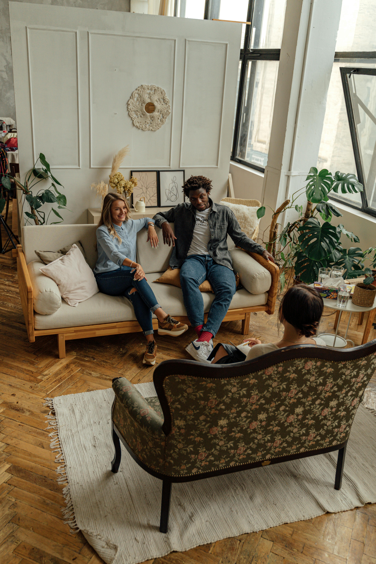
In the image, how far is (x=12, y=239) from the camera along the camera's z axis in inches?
202

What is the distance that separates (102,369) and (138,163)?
2.81 m

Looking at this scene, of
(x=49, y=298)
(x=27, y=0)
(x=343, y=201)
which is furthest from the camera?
(x=27, y=0)

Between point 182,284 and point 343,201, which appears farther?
point 343,201

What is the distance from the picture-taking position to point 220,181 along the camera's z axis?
557 cm

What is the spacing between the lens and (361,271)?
12.1 feet

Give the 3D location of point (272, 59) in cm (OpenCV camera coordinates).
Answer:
(107, -282, 566)

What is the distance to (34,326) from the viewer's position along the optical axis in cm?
295

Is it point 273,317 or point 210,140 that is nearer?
point 273,317

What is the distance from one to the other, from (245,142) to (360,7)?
2441 millimetres

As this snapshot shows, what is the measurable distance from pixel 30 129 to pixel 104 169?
0.85 meters

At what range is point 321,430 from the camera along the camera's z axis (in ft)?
6.58

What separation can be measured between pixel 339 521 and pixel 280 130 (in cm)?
386

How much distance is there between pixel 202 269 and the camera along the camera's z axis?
3506 millimetres

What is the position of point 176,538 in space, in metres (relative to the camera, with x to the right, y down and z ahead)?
(-0.05, 1.11, 1.93)

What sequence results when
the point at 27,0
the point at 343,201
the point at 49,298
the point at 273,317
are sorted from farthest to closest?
the point at 27,0, the point at 343,201, the point at 273,317, the point at 49,298

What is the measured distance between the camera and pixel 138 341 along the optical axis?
3451 mm

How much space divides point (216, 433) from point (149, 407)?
319 millimetres

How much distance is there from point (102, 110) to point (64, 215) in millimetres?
1199

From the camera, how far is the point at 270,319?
13.0 feet

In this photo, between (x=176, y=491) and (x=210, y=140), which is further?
(x=210, y=140)

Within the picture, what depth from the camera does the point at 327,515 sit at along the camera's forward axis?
82.8 inches

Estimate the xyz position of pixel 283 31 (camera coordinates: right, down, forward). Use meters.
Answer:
(0.98, -2.56, 4.57)
